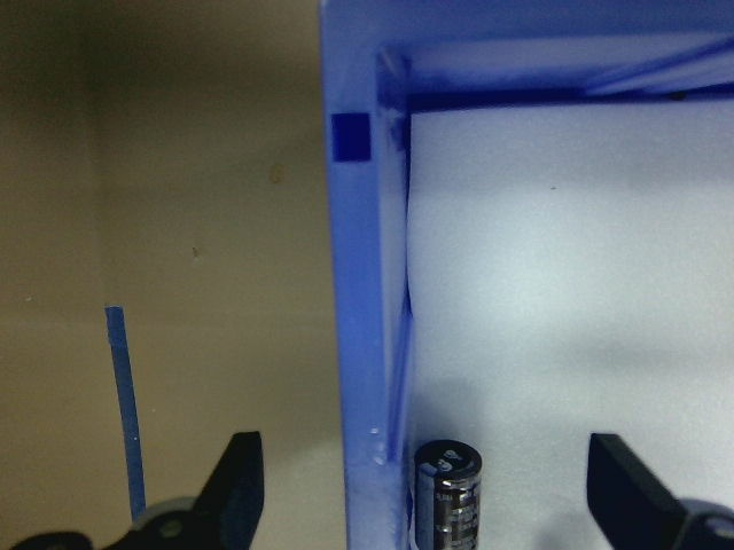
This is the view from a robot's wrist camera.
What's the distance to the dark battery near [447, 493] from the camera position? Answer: 23.2 centimeters.
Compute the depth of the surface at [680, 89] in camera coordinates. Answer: 20.4 centimeters.
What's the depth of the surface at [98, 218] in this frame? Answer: 27.0 centimeters.
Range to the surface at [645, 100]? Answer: 21.6 centimeters.
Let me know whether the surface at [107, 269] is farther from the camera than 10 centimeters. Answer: Yes.
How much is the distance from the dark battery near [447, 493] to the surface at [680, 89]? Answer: 19.0 centimeters.
